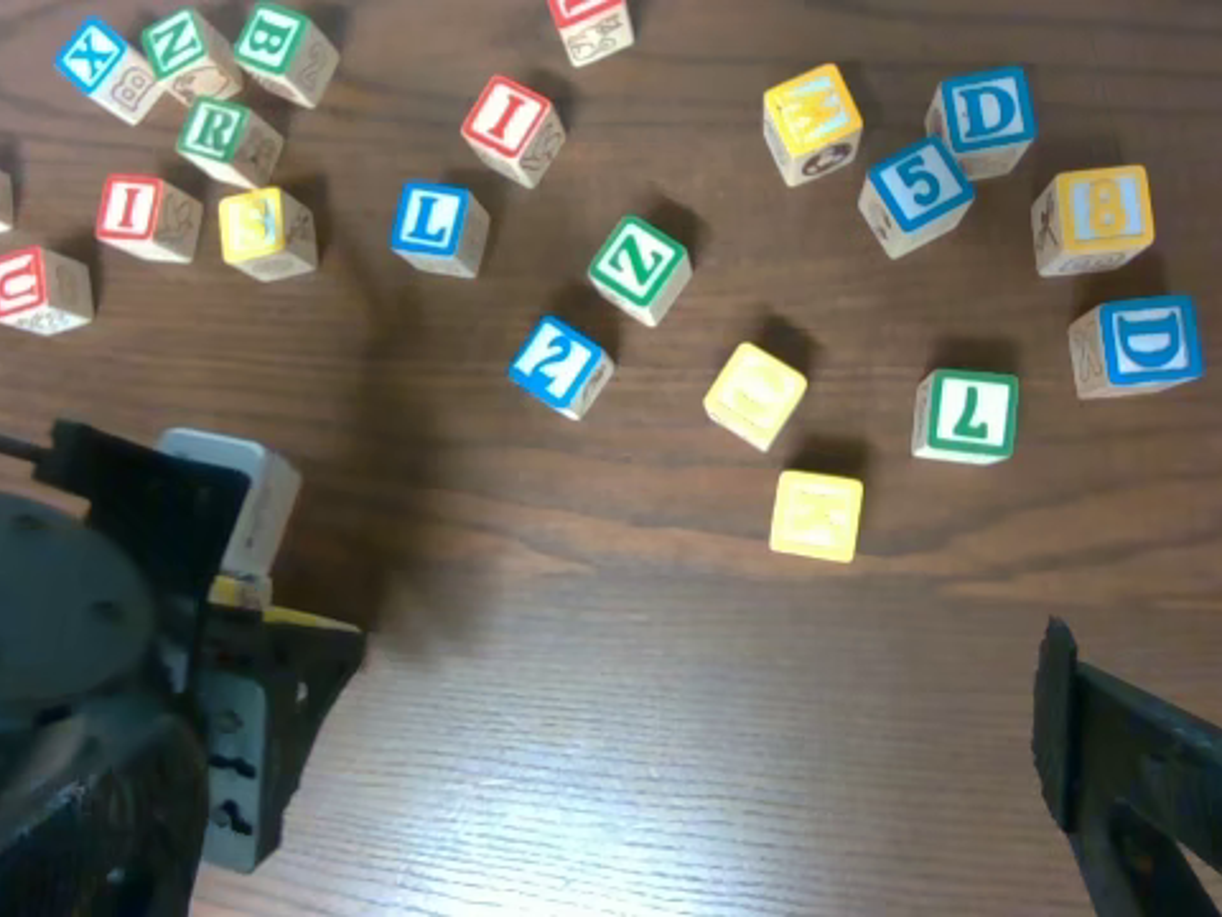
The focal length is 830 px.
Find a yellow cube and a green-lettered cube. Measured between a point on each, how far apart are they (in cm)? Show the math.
Yellow cube: pixel (813, 523), depth: about 30.7 cm
Green-lettered cube: pixel (966, 419), depth: about 30.0 cm
Difference in the image plane: about 6.7 cm
Depth difference = 30.7 - 30.0 = 0.7 cm
Straight-line distance = sqrt(difference in the image plane^2 + depth difference^2) = sqrt(6.7^2 + 0.7^2) = 6.7 cm
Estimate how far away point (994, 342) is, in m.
0.330
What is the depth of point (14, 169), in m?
0.429
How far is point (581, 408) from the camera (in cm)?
34.5
